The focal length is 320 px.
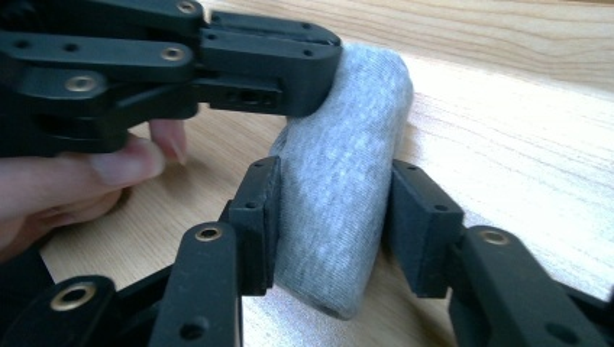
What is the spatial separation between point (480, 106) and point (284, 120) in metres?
0.082

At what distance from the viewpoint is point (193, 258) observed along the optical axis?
0.187 feet

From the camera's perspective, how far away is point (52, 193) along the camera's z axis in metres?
0.094

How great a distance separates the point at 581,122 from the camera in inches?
4.01

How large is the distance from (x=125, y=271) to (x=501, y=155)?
0.524 ft

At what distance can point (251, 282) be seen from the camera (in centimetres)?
7.0

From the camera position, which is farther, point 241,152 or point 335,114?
point 241,152

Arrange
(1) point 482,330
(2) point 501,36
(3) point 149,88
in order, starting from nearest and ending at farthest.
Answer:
(1) point 482,330
(3) point 149,88
(2) point 501,36

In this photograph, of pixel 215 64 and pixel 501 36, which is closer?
pixel 215 64

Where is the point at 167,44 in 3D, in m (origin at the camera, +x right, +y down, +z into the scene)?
(-0.038, -0.035, 0.085)

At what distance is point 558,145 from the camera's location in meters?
0.101

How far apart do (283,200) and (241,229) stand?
0.022m

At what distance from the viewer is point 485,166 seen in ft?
0.348

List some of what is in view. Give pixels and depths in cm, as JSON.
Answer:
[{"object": "grey rolled cloth", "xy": [341, 180], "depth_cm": 8.2}]

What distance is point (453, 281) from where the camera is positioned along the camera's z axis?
0.066 m

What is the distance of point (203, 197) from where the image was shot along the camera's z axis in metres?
0.145

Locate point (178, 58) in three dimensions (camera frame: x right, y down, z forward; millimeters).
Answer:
(-34, -30, 82)

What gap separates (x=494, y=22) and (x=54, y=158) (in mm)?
170
